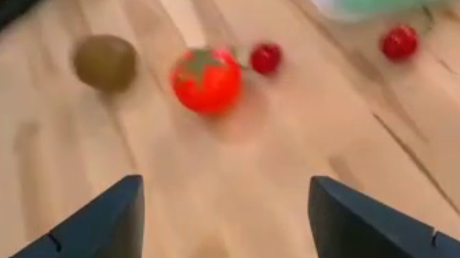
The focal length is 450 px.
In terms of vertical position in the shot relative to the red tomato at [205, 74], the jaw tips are further down.
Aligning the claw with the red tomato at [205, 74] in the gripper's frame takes 0.004 metres left and 0.030 metres down.
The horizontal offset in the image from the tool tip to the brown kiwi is 0.094 metres left.
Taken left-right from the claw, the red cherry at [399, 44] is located 0.126 metres right.
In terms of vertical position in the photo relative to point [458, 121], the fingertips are further down.
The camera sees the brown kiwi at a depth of 0.411 metres.
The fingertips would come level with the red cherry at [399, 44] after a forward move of 0.203 metres.
